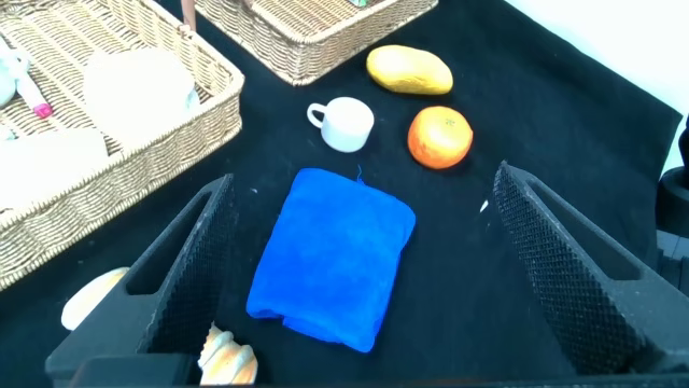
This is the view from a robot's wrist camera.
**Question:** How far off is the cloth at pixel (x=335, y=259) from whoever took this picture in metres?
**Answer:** It's roughly 0.298 m from the lens.

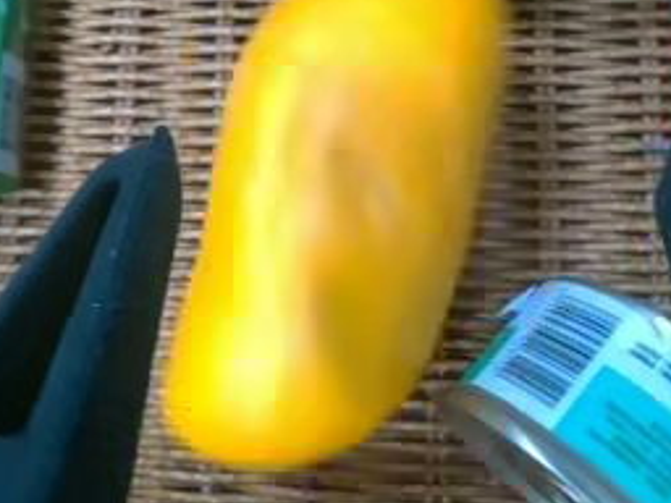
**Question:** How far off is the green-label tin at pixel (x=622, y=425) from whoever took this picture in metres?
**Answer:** It's roughly 0.152 m from the lens.

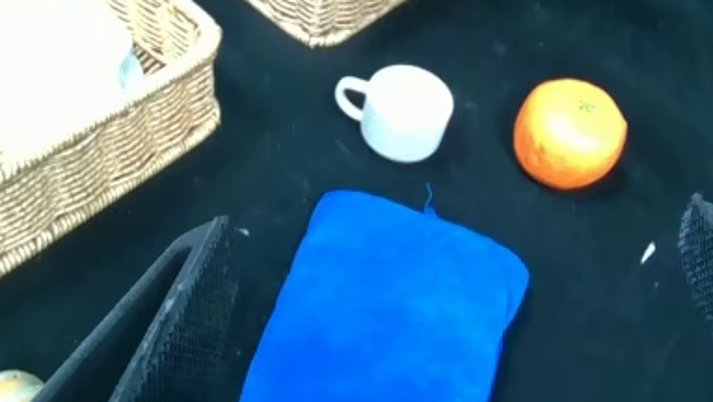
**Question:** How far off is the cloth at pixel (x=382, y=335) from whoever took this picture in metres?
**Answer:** It's roughly 0.292 m from the lens.

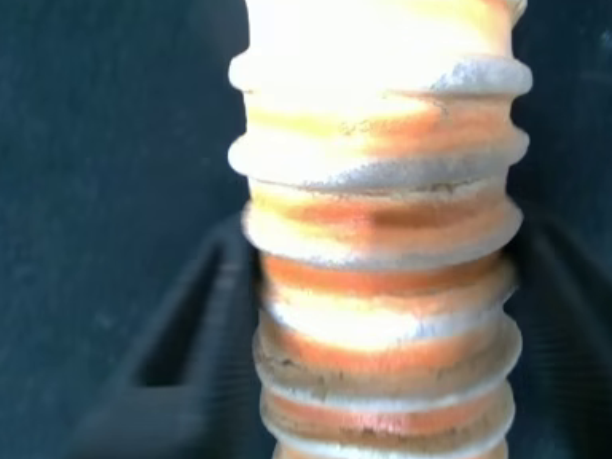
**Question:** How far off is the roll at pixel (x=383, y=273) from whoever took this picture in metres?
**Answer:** It's roughly 0.088 m from the lens.

